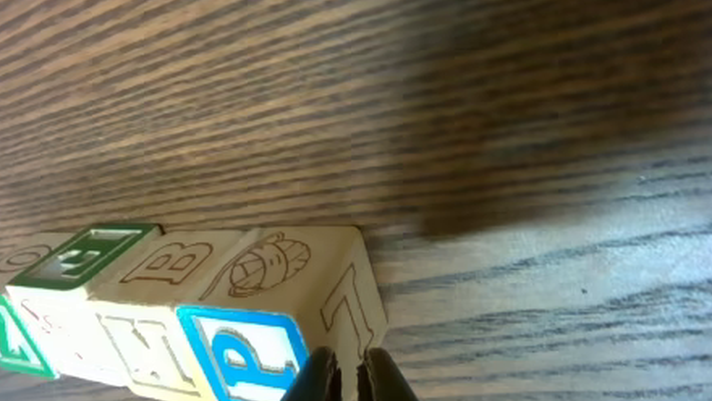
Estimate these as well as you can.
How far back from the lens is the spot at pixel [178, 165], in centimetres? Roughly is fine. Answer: 13 cm.
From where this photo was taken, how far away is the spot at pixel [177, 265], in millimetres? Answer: 123 mm.
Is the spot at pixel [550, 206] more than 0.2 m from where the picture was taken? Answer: No.
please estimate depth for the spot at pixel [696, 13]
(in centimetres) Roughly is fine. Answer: 7 cm.
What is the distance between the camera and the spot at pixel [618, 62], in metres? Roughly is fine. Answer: 0.08 m.
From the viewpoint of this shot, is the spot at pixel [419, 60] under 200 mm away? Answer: Yes.
